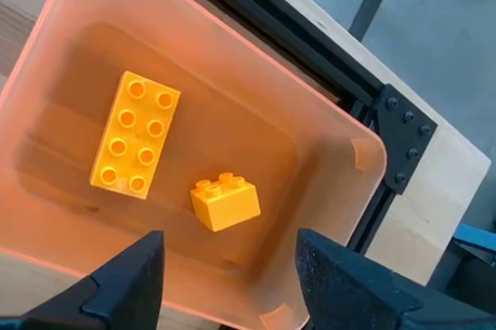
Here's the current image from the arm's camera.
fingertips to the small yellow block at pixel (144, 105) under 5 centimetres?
no
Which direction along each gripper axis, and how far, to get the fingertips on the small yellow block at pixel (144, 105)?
left: 4.1 centimetres, up: 2.8 centimetres and forward: 9.6 centimetres
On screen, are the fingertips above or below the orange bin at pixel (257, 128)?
below
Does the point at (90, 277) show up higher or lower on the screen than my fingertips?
lower
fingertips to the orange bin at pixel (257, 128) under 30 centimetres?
yes
